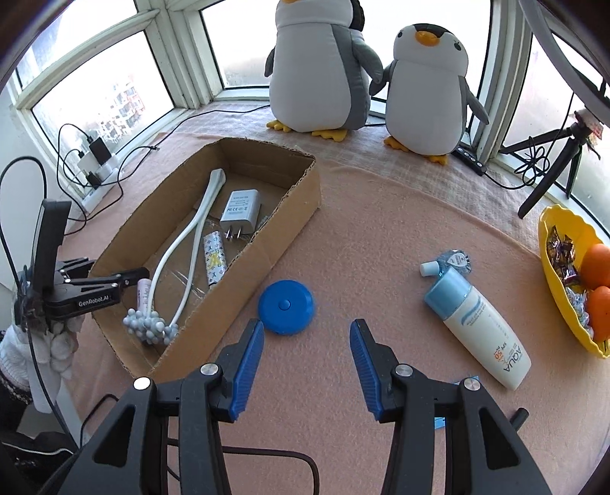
Prompt: Seen from the camera, which is farther off, the small blue bottle @ <450, 263> or the white charger @ <240, 211>? Answer in a sentence.
Response: That would be the white charger.

Prompt: Seen from the camera, which is farther off, the sunscreen bottle @ <480, 324> or pixel <271, 280>? Answer in a sentence.
Response: That would be pixel <271, 280>.

Prompt: Seen from the camera, which is farther off, the white massage stick @ <198, 225> or the blue round tape measure @ <286, 307>? Answer in a sentence.
Response: That would be the white massage stick.

Prompt: Seen from the camera, which is farther off, the patterned lighter @ <215, 259> or pixel <393, 163>? Answer in a sentence.
Response: That would be pixel <393, 163>.

Prompt: From this vantage point, how far off is the small pink tube @ <143, 295>? Tell me briefly.
Response: Looks like 20.7 cm.

Prompt: Determine whether pixel <334, 159> or the open cardboard box @ <290, 221> is closer to the camera. Answer in a sentence.
Response: The open cardboard box @ <290, 221> is closest.

Prompt: Estimate the distance from the camera to pixel <480, 231>. Tell me briefly.
Response: About 22.8 cm from the camera.

Prompt: What is the distance between the camera and pixel <447, 233>? Tell me briefly.
Response: Estimated at 23.1 cm.

